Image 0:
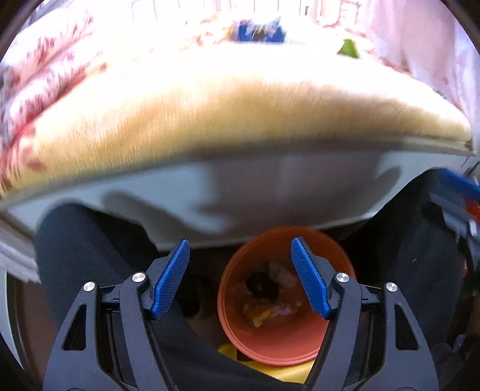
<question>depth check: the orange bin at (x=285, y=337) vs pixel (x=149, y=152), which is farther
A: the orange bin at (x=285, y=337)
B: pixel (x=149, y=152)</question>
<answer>A</answer>
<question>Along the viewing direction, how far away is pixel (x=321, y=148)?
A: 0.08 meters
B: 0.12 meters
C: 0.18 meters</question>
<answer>C</answer>
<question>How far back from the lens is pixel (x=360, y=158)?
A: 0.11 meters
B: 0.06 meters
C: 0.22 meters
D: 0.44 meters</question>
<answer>C</answer>
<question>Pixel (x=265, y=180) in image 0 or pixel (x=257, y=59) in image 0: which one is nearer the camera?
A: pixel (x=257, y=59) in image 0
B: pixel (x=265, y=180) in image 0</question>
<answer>A</answer>
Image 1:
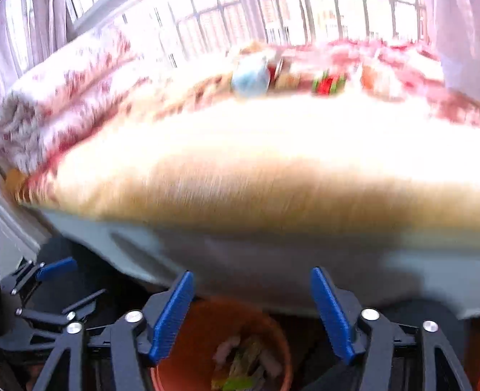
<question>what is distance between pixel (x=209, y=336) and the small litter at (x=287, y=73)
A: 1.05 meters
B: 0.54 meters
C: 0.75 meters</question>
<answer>B</answer>
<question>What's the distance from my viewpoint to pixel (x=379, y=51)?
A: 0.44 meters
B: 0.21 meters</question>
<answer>A</answer>
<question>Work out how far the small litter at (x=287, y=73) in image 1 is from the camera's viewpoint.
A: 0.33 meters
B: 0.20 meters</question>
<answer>A</answer>
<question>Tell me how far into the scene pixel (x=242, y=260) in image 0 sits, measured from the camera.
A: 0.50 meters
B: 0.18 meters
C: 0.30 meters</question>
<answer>C</answer>
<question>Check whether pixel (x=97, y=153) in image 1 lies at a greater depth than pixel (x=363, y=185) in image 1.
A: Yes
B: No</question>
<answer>A</answer>
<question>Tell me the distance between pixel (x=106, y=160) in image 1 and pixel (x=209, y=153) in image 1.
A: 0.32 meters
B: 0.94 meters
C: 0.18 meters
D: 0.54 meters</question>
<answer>C</answer>
